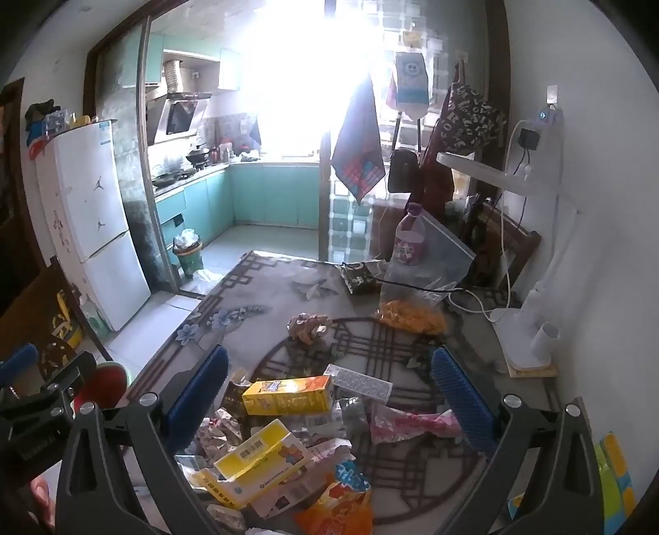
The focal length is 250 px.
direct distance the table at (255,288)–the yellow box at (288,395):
37.8 centimeters
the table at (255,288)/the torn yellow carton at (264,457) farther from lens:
The table
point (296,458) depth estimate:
25.0 centimeters
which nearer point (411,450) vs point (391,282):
Point (411,450)
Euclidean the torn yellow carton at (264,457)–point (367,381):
19.8 centimeters
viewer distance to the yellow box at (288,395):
33.1 centimeters
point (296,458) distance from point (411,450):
18.8 centimeters
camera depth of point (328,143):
101.2 centimeters
